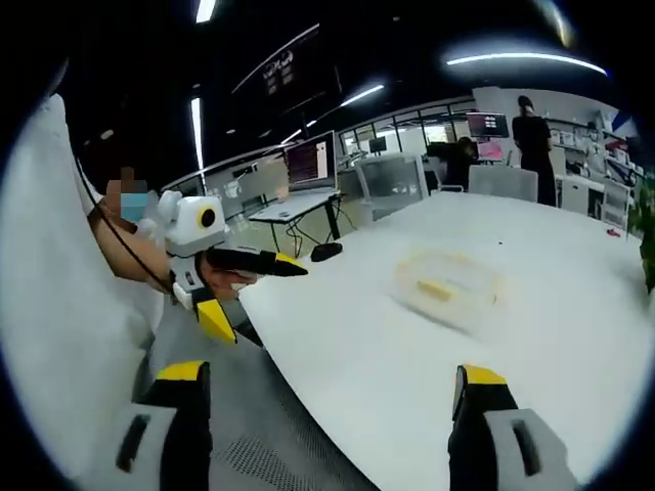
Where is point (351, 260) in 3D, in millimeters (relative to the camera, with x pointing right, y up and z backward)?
(62, 1, -591)

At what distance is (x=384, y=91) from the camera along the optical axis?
3728mm

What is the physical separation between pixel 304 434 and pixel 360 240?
1.921ft

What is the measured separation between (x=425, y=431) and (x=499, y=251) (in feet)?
1.507

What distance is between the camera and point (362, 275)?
1.647 ft

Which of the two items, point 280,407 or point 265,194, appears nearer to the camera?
point 280,407

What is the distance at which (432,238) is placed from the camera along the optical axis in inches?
22.75

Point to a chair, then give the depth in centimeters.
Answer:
(394,174), 129.3 centimeters

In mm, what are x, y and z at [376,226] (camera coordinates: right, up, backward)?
(179, 129, -796)

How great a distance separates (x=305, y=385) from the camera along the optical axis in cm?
27.0

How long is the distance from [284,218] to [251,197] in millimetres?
5122

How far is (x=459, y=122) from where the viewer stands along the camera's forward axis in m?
3.221

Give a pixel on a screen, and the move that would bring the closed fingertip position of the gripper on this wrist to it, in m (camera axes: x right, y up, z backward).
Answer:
[312,153], offset (-0.080, 0.508, -0.705)

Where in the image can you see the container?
[450,286]

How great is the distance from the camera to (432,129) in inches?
147.29

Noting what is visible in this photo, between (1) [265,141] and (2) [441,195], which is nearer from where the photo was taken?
(2) [441,195]

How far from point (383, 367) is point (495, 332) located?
183 mm

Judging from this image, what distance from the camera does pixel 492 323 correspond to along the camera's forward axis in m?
0.257

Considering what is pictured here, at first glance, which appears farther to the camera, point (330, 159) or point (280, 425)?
point (330, 159)

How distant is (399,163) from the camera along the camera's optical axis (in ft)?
4.012
